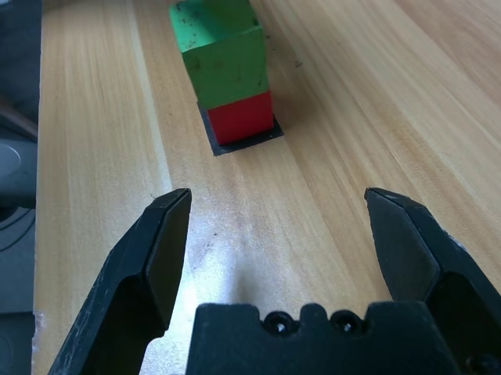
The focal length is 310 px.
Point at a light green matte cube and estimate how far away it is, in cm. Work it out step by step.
Pixel: (228, 66)
Edges: (183, 59), (263, 36)
Size in the image = √((263 - 183)² + (59 - 36)²) = 83 px
Physical size ≈ 3.7 cm
Distance = focal length × physical size / size in the image = 310 × 3.7 / 83 = 13.8 cm
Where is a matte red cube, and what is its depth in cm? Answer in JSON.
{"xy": [240, 117], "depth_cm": 18.3}
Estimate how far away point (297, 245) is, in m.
0.166
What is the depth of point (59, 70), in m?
0.262
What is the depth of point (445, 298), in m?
0.078
